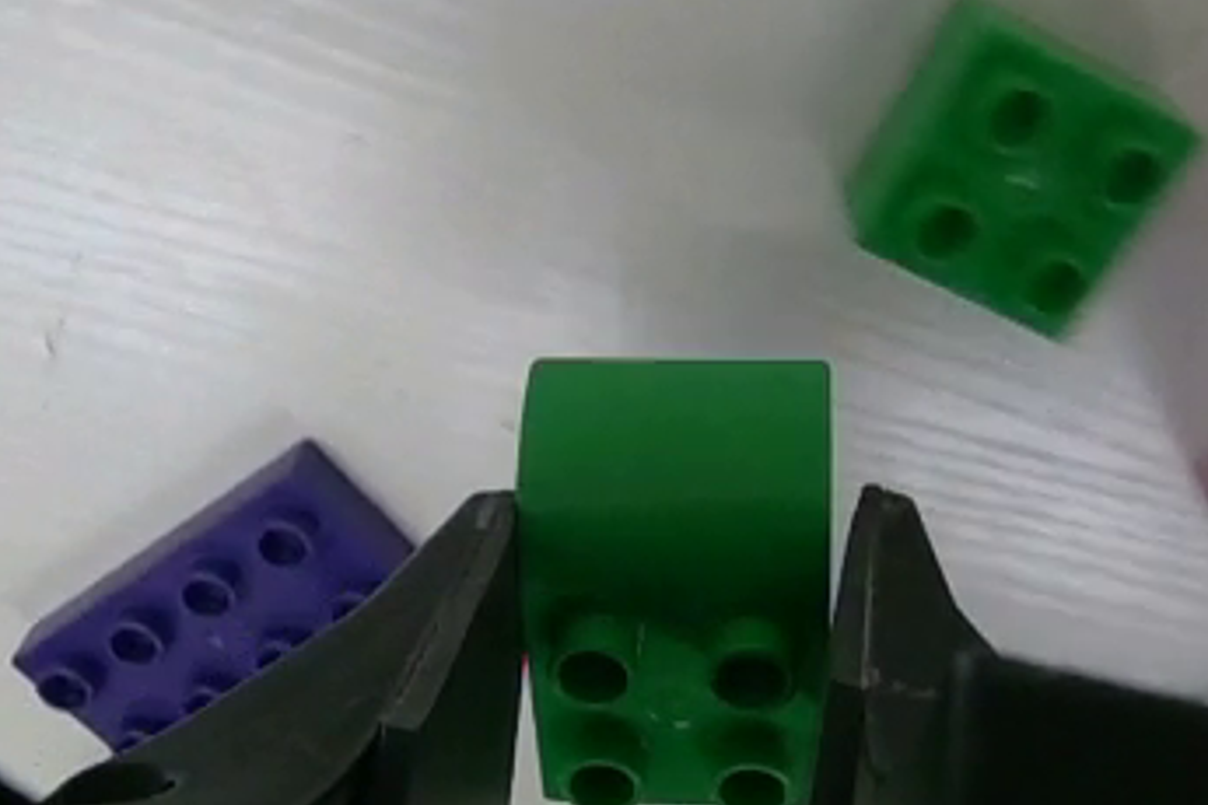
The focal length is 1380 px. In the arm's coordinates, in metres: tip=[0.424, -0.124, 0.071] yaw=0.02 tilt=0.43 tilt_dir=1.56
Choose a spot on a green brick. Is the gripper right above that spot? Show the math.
Green brick: at (674, 495)
Where the gripper would land: (598, 537)
Offset right in the picture ≈ 0.008 m
Offset up in the picture ≈ 0.013 m
Picture right, in the arm's axes = (cos(yaw), sin(yaw)) = (cos(0.02), sin(0.02)) = (1.000, 0.020)
Picture up, in the arm's axes = (-sin(yaw), cos(yaw)) = (-0.020, 1.000)
Move = offset right × picture right + offset up × picture up = 0.008 × (1.000, 0.020) + 0.013 × (-0.020, 1.000) = (0.008, 0.013) m
Goal = tip + move = (0.424, -0.124) + (0.008, 0.013) = (0.432, -0.111) m
Length of the move = √(0.008² + 0.013²) = 0.015 m
Lined up (within 0.02 m)? 0.015 < 0.02, so yes
